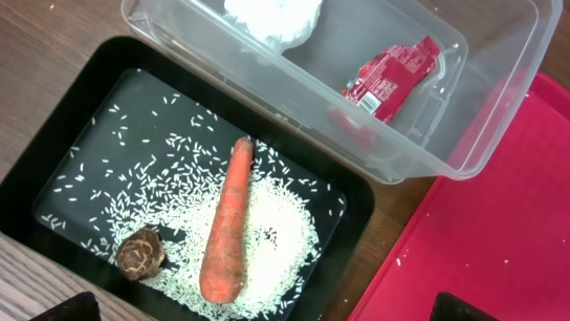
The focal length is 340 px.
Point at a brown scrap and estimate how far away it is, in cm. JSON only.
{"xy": [141, 252], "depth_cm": 27.7}
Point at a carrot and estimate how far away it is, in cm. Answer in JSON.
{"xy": [229, 227], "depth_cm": 28.8}
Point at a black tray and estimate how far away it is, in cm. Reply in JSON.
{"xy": [26, 178], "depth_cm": 26.9}
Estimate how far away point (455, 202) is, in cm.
35.3
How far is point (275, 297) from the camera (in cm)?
31.6
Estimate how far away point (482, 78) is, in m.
0.36
